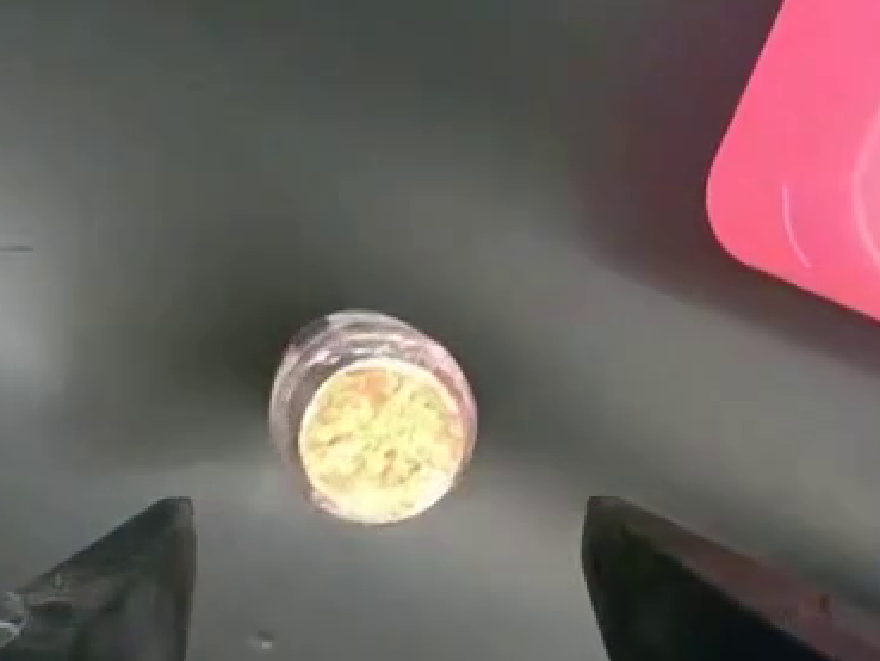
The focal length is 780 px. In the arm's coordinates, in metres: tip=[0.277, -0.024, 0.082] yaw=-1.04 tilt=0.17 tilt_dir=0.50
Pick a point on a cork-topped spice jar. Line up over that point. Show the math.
Cork-topped spice jar: at (373, 406)
Where the gripper would land: (392, 472)
Gap right in the picture ≈ -0.004 m
Gap up in the picture ≈ 0.013 m
Picture right, in the arm's axes = (cos(yaw), sin(yaw)) = (cos(-1.04), sin(-1.04)) = (0.506, -0.862)
Picture up, in the arm's axes = (-sin(yaw), cos(yaw)) = (0.862, 0.506)
Move = gap right × picture right + gap up × picture up = -0.004 × (0.506, -0.862) + 0.013 × (0.862, 0.506) = (0.009, 0.010) m
New position = tip + move = (0.277, -0.024) + (0.009, 0.010) = (0.286, -0.014) m
Distance to move = √(0.009² + 0.010²) = 0.013 m
Already lined up (within 0.02 m)? 0.013 < 0.02, so yes
